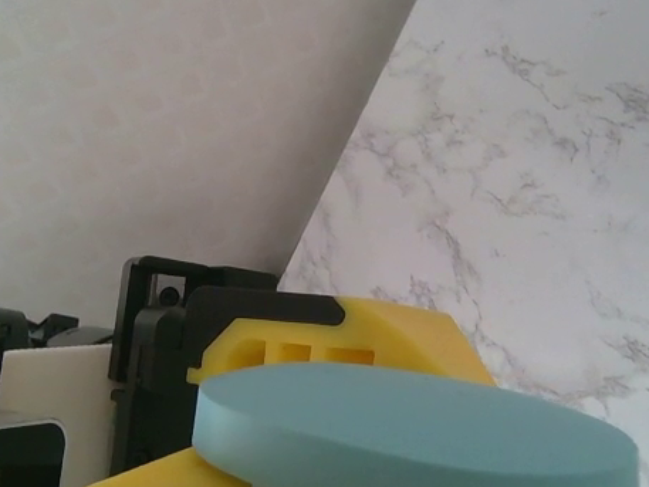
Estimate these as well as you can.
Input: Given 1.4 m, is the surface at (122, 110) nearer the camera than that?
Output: yes
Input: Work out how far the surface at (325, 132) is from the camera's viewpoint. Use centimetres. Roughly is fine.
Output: Approximately 75 cm.
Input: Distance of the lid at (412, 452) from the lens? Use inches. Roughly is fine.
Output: Looks like 2 in.
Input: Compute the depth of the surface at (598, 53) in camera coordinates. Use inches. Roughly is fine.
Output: Depth: 18 in.
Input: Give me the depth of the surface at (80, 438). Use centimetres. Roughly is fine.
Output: Roughly 14 cm from the viewpoint.
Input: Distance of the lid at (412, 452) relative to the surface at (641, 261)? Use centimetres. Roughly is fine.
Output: My estimate is 39 cm.
